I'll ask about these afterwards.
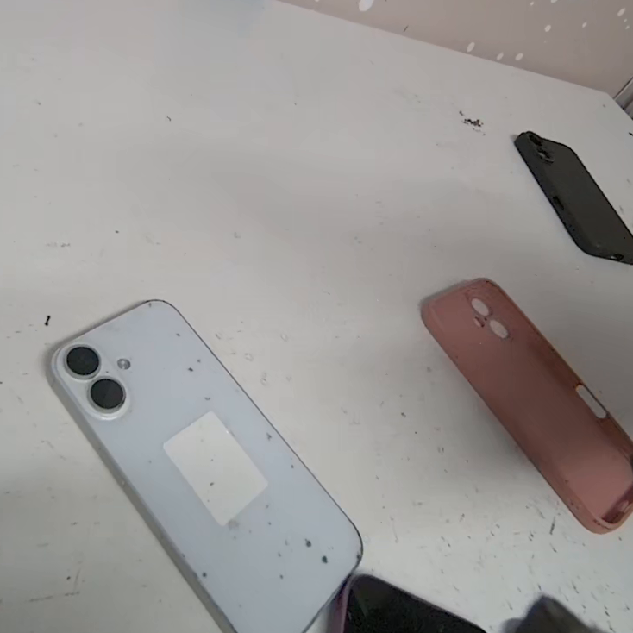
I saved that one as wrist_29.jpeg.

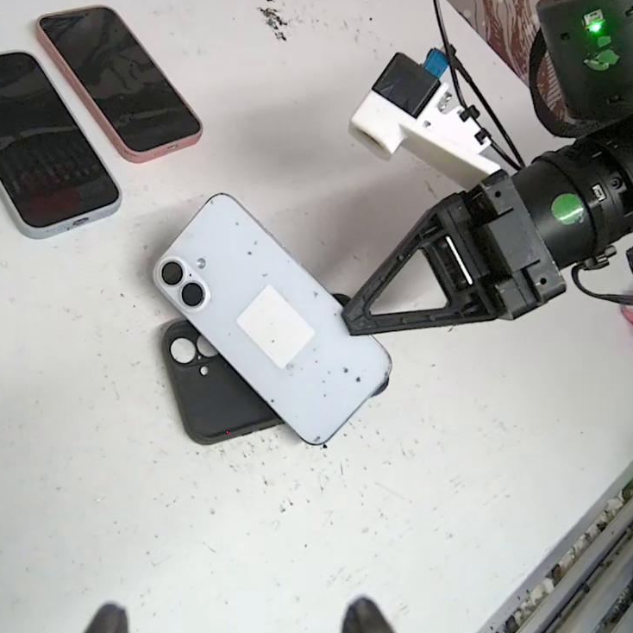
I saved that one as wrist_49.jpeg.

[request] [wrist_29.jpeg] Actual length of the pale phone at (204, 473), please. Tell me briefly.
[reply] Looks like 14.5 cm.
